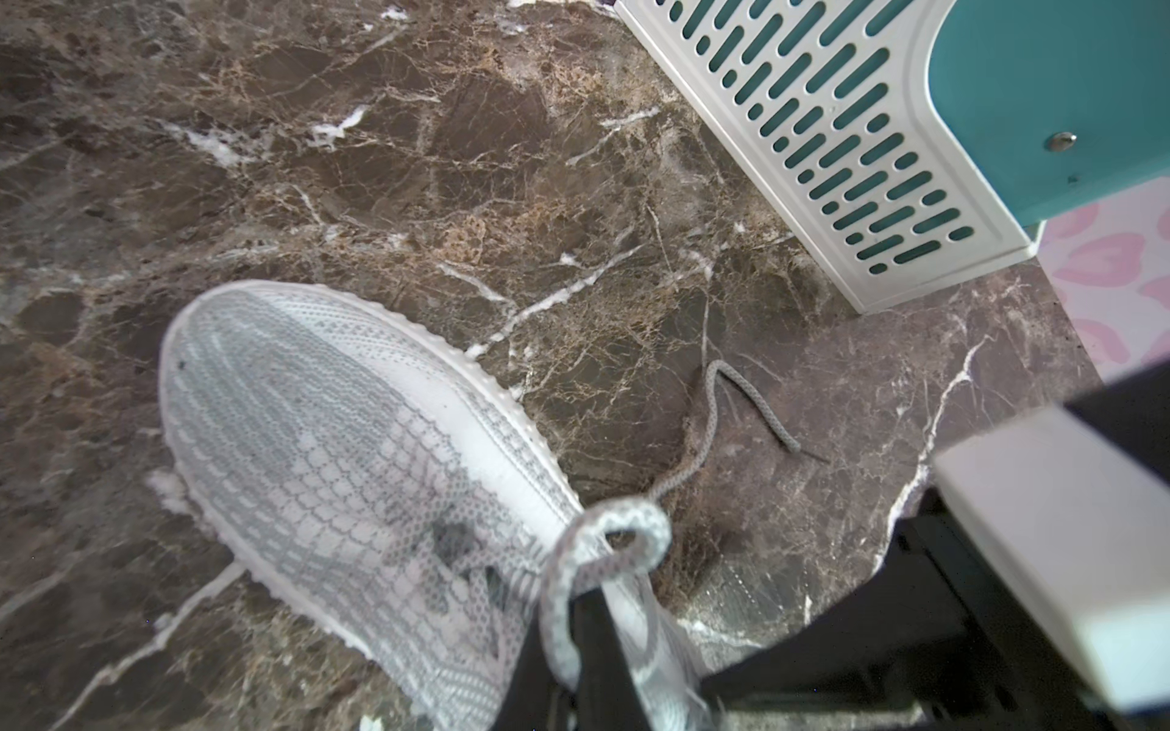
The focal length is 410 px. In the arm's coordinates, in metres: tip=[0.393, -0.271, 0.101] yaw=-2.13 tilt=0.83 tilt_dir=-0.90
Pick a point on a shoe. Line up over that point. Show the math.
Shoe: pixel (375, 480)
Spot straight below the gripper: (501, 552)
Gap right in the picture ≈ -0.049 m
Gap up in the picture ≈ 0.025 m
Picture right, in the arm's axes = (cos(yaw), sin(yaw)) = (cos(-2.13), sin(-2.13)) = (-0.531, -0.848)
Picture up, in the arm's axes = (-sin(yaw), cos(yaw)) = (0.848, -0.531)
Move = gap right * picture right + gap up * picture up = -0.049 * (-0.531, -0.848) + 0.025 * (0.848, -0.531) = (0.047, 0.028) m
Goal = tip + move = (0.393, -0.271) + (0.047, 0.028) = (0.440, -0.243) m
Length of the move = sqrt(0.047^2 + 0.028^2) = 0.055 m
Already lined up (within 0.02 m)? 0.055 >= 0.02, so no
